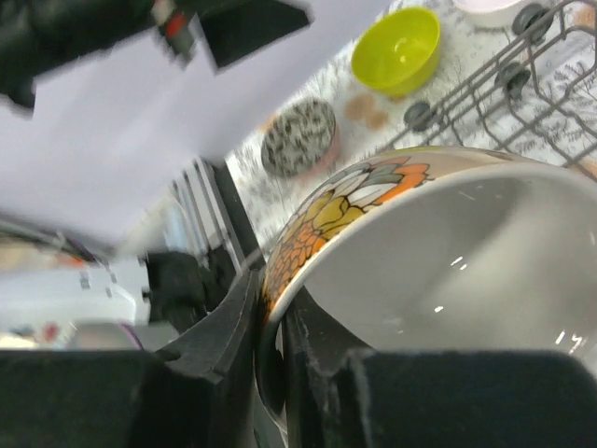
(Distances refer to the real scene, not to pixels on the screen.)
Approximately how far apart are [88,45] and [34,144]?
47.5cm

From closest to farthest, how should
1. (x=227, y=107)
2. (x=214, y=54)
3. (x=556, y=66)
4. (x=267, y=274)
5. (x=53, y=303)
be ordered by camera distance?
(x=267, y=274) → (x=214, y=54) → (x=53, y=303) → (x=556, y=66) → (x=227, y=107)

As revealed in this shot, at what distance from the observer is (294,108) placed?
0.567 metres

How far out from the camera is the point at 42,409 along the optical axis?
1.17 inches

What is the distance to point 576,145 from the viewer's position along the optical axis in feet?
1.301

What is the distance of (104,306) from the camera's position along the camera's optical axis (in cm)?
42.5

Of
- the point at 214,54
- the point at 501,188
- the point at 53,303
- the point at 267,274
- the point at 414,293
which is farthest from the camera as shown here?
the point at 53,303

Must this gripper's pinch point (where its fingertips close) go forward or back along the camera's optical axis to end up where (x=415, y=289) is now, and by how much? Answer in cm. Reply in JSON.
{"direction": "forward", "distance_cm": 2.8}

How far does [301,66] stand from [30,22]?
0.528 metres

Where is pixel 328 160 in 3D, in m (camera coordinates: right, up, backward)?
(0.040, 0.088, -0.560)

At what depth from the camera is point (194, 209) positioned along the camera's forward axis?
0.703m

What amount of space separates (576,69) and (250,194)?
426mm

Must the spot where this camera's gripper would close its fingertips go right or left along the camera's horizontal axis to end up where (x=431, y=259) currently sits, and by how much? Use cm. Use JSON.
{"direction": "right", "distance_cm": 6.6}

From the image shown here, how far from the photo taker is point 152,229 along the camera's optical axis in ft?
2.496

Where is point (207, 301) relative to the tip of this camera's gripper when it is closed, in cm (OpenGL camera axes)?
(-10.6, -7.9, -35.8)

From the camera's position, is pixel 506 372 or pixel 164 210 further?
pixel 164 210

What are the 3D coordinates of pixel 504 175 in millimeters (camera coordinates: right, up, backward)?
(49, 12, -100)

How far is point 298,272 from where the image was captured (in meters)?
0.100

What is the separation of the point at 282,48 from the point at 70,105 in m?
0.342

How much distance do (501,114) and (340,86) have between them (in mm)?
234

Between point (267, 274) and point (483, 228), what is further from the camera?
point (483, 228)

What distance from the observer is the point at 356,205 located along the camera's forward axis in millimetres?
104

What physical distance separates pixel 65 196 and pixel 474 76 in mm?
659

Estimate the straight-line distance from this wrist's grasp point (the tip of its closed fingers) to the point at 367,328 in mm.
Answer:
53

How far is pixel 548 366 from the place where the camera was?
0.113 feet

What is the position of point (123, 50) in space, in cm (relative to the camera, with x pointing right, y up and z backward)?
(-25.1, 24.8, -56.2)

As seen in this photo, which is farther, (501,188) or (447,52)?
(447,52)
